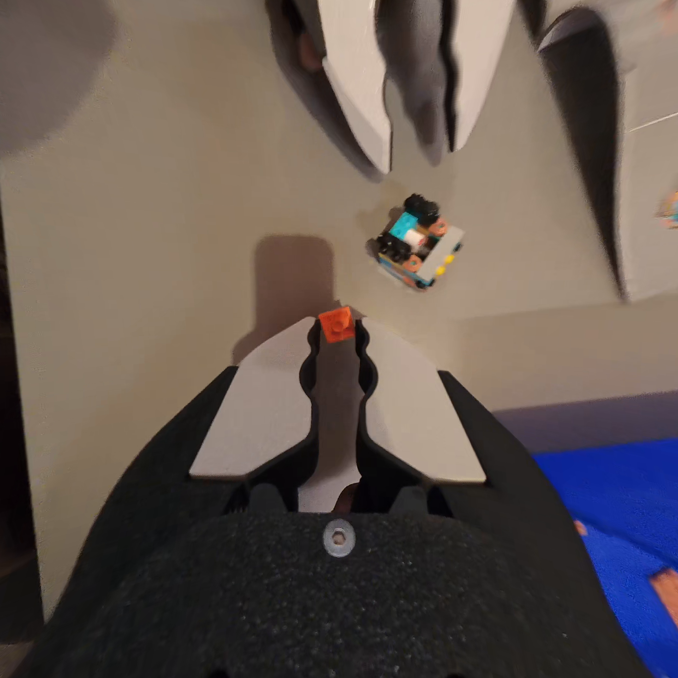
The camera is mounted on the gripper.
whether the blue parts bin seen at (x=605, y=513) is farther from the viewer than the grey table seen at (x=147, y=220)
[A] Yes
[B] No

B

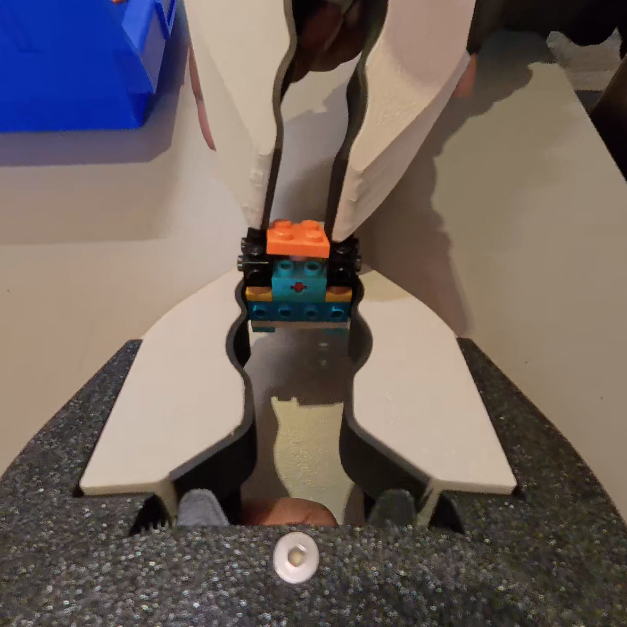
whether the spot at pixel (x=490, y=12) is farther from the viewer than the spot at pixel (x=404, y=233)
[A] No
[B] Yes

A

